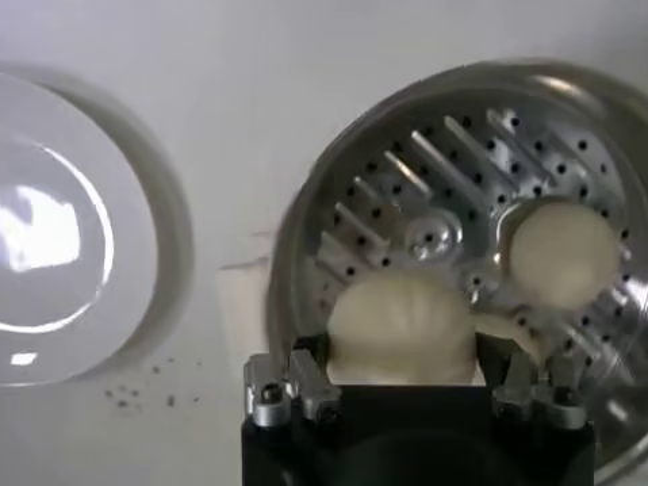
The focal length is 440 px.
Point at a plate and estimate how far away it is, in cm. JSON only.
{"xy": [50, 247], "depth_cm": 46.1}
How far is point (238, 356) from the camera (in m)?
0.293
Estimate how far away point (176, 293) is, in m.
0.485
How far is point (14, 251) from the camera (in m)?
0.461
